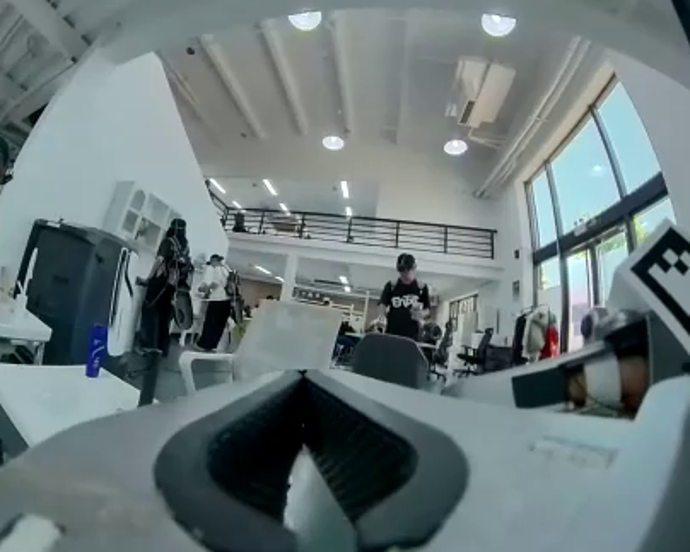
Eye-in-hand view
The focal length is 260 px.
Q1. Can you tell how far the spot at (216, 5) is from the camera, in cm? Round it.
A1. The spot at (216, 5) is at a depth of 82 cm.

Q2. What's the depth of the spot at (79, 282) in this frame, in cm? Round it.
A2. From the lens, the spot at (79, 282) is about 99 cm away.

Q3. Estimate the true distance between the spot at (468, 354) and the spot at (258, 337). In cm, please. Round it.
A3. The distance of the spot at (468, 354) from the spot at (258, 337) is about 587 cm.

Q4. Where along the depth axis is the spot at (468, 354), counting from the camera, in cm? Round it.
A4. From the viewpoint of this photo, the spot at (468, 354) is 582 cm away.

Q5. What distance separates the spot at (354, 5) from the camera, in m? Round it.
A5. Looking through the camera, the spot at (354, 5) is about 0.89 m away.

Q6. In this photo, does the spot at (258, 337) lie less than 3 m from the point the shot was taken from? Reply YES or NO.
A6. YES

